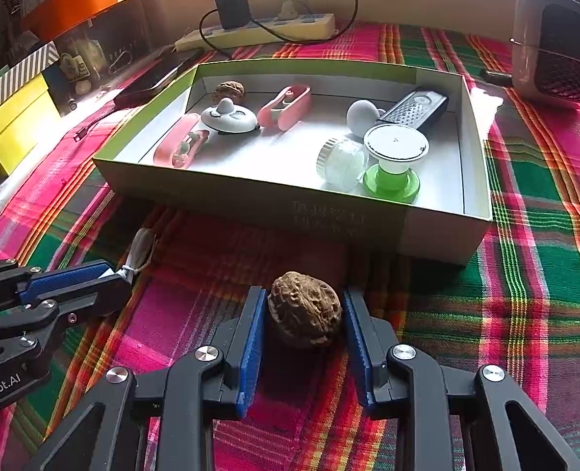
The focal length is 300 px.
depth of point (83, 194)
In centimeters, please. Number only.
21.6
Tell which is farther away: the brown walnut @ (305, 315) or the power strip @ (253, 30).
power strip
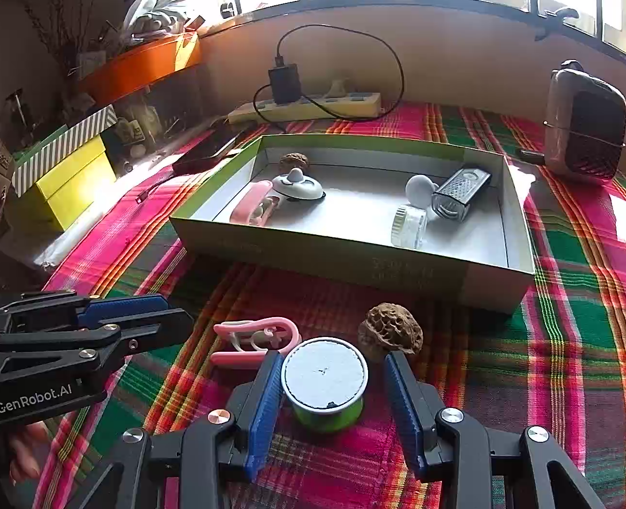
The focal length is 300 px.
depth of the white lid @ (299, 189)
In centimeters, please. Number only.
23.3
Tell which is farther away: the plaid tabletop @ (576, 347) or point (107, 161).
point (107, 161)
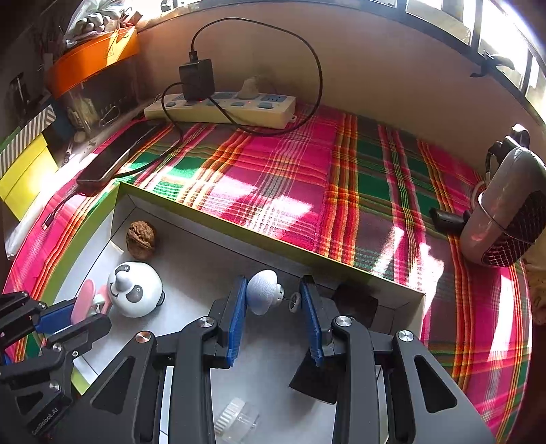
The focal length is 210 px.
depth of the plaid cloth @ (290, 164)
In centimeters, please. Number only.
21.0
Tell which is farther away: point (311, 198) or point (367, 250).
point (311, 198)
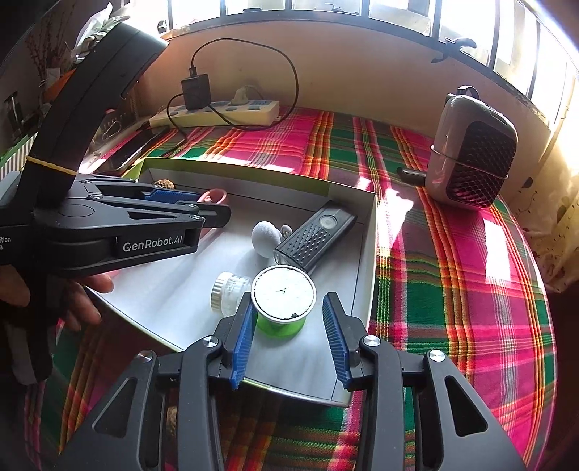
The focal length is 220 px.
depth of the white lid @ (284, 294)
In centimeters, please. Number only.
11.2
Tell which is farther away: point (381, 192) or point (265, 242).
point (381, 192)
